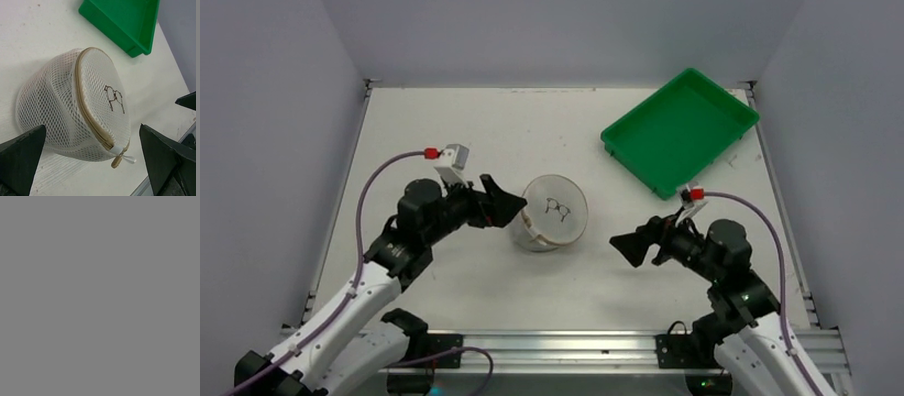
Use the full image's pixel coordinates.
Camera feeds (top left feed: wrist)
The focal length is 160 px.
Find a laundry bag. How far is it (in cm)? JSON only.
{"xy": [72, 102], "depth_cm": 18.9}
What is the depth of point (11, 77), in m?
0.288
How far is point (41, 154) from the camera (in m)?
0.283
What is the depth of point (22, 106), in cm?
25.1
